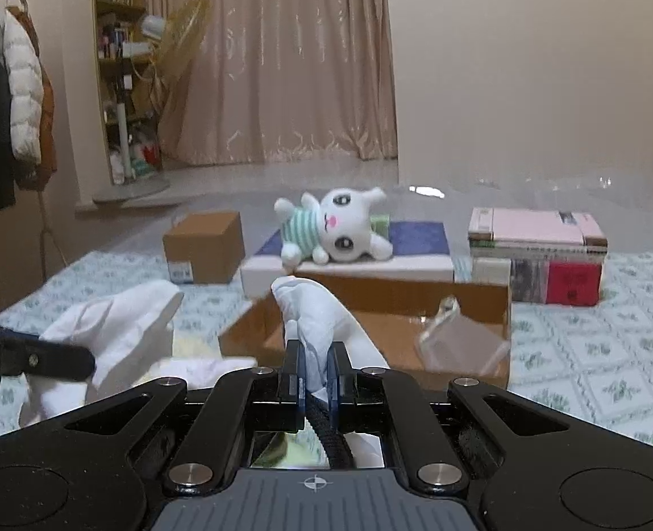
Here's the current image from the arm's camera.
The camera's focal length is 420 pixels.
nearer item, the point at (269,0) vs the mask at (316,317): the mask at (316,317)
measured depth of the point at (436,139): 1425 mm
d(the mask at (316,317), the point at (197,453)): 88 mm
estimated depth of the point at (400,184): 1502 mm
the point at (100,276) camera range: 844 mm
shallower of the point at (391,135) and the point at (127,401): the point at (127,401)
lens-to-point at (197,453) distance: 62 mm
